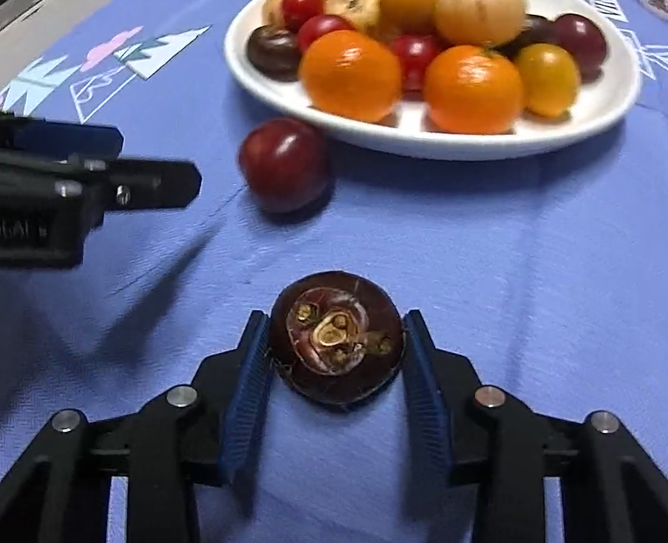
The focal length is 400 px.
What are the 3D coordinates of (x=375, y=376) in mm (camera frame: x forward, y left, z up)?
(110, -12, -30)

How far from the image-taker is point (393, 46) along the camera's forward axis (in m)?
0.177

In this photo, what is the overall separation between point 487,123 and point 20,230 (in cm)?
16.8

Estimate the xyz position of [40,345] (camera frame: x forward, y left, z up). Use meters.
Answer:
(0.148, 0.139, -0.040)

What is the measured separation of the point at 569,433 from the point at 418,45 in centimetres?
18.0

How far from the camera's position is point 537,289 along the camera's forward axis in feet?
0.443

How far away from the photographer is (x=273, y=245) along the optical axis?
0.162m

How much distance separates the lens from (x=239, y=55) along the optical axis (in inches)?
7.58

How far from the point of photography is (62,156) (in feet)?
0.505

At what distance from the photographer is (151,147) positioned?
211 mm

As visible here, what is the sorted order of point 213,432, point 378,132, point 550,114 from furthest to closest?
point 550,114 > point 378,132 > point 213,432

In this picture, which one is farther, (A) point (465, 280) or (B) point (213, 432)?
(A) point (465, 280)

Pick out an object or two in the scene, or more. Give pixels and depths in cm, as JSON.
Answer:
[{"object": "loose plum", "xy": [284, 163], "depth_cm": 14.5}, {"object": "dark brown fruit", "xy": [337, 343], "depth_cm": 10.9}]

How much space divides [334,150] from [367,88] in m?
0.041

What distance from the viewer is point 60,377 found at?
0.456ft

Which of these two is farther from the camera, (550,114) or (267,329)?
(550,114)

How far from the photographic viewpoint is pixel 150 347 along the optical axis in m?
0.143

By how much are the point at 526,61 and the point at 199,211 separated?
0.175 meters
